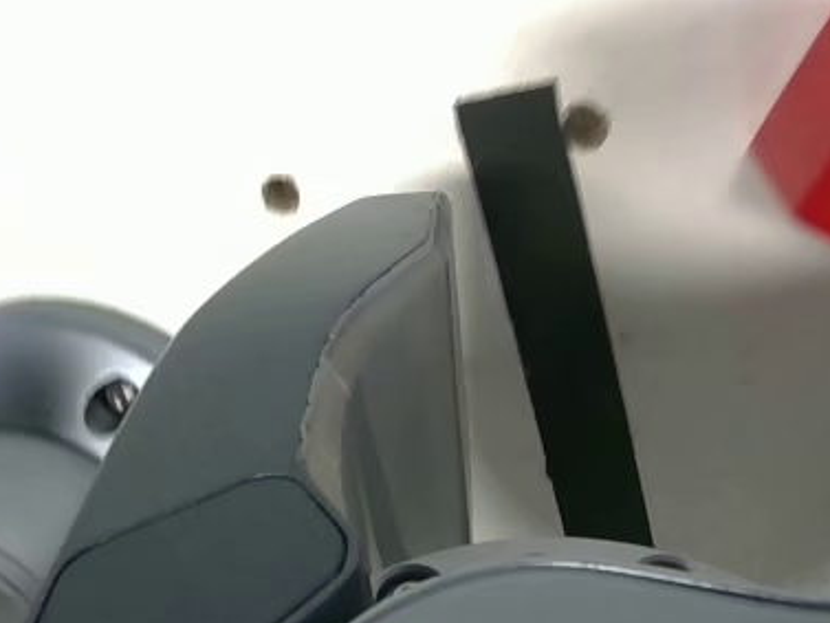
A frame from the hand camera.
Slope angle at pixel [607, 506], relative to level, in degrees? 0
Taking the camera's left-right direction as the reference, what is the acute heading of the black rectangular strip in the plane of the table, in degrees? 74
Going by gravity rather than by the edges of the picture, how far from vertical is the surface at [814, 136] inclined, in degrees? 1
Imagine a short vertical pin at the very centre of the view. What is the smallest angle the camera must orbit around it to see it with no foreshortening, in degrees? 62
